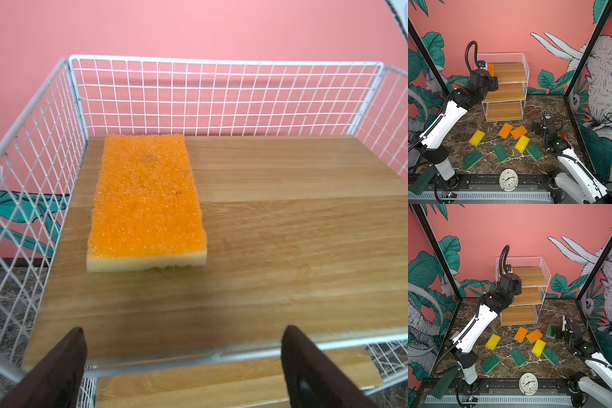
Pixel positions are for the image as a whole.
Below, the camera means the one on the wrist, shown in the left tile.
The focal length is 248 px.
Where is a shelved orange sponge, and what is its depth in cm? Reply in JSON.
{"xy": [146, 198], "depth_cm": 16.0}
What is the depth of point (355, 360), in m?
0.266
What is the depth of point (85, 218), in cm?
17.1
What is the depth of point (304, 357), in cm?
7.8
